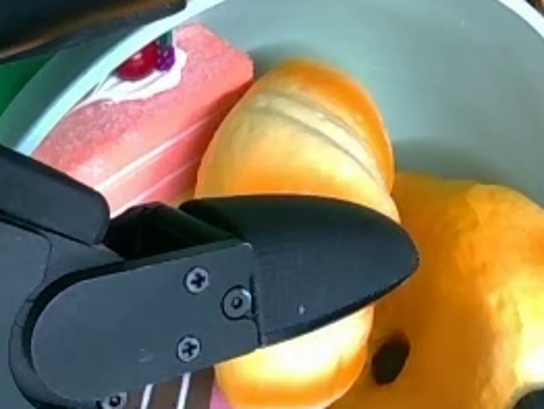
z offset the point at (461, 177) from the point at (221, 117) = 1.7 inches
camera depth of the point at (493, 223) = 9.5 inches
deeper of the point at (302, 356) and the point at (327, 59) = the point at (327, 59)
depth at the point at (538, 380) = 9.1 inches
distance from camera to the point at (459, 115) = 10.3 inches
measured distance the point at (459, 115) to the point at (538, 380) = 3.4 inches
